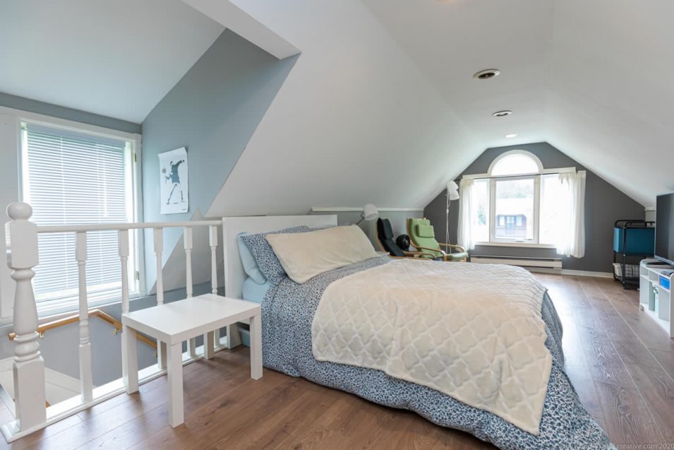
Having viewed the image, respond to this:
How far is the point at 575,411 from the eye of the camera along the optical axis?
1157 millimetres

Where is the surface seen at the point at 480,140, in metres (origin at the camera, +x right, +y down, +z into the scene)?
(2.31, -1.36, 4.94)

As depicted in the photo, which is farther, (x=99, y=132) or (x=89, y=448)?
(x=99, y=132)

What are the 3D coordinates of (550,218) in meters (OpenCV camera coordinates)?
(3.64, -0.11, 5.27)

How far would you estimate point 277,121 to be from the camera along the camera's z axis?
209 centimetres

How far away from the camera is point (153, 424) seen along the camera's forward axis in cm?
146

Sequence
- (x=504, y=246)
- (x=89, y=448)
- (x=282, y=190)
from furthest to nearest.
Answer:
(x=504, y=246) → (x=282, y=190) → (x=89, y=448)

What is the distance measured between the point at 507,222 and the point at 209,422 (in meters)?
5.71

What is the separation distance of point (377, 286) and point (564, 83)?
2.34 m

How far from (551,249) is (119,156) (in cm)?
636

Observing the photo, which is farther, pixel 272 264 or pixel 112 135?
pixel 112 135

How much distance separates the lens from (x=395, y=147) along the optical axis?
3461 mm

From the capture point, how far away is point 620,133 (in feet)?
8.64

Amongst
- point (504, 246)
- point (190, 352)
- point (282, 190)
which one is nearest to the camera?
point (190, 352)

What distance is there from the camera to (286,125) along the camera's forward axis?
217 centimetres

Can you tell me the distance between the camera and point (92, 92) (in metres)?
2.69

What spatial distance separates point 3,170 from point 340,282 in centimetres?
275

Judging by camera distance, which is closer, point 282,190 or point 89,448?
point 89,448

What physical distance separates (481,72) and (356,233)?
68.0 inches

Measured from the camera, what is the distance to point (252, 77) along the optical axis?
2057mm

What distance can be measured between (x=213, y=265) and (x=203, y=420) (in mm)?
1064

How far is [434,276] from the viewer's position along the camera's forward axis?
2.07 meters

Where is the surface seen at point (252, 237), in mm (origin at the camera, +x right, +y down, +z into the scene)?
(-624, 88, 2273)
